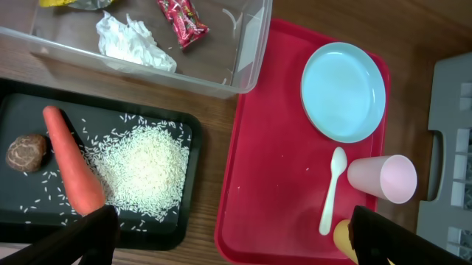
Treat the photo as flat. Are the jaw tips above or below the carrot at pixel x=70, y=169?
The jaw tips appear below the carrot at pixel x=70, y=169 in the photo.
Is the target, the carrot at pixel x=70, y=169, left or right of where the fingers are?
Left.
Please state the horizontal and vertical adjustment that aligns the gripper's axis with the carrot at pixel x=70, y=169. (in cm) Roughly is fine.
Go 21 centimetres left and 10 centimetres down.
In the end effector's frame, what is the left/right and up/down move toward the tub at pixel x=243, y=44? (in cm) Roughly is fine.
Move the gripper 1 centimetre right and 3 centimetres up.
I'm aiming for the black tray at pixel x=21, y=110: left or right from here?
Left.
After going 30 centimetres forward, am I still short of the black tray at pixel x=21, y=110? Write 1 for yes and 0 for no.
0
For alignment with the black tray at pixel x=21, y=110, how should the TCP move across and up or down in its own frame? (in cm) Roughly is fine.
It's 28 centimetres left and 4 centimetres down.
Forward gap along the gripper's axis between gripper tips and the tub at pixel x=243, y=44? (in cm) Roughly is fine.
33 centimetres.
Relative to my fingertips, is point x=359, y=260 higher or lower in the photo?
In the photo, point x=359, y=260 appears lower than the fingertips.
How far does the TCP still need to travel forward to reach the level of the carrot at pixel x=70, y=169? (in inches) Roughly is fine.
7 inches.
